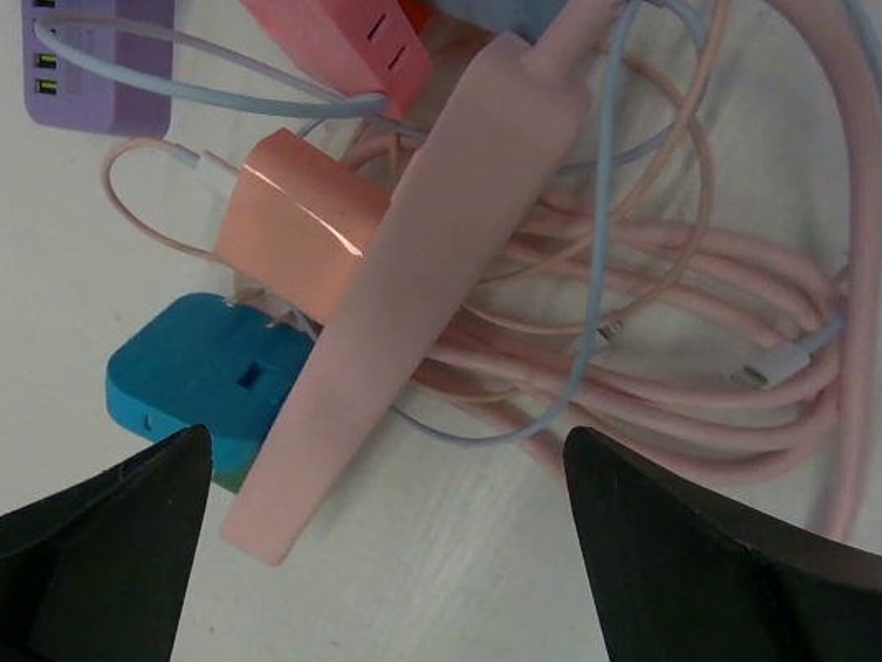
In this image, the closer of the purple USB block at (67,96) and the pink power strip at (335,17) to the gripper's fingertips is the pink power strip.
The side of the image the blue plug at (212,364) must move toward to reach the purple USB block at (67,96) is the left.
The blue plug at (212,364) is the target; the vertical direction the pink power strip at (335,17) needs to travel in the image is down.
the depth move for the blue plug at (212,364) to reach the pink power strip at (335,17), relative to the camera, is closer
